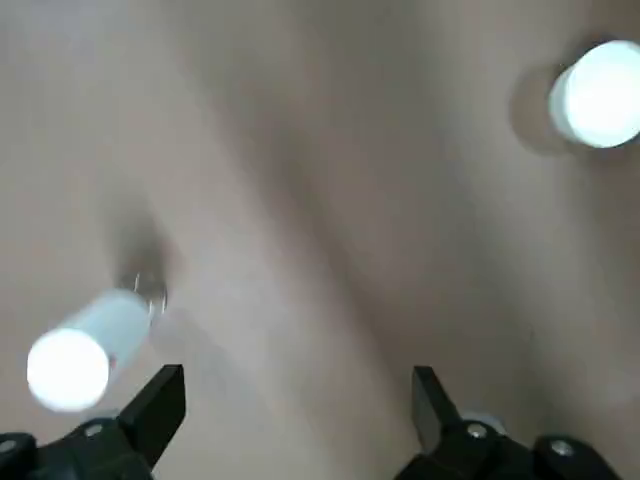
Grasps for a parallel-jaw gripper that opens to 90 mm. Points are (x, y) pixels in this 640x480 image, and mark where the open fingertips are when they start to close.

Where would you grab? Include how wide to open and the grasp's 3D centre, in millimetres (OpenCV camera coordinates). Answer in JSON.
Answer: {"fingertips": [[45, 319], [126, 383]], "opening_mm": 85, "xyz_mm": [-200, 91, 329]}

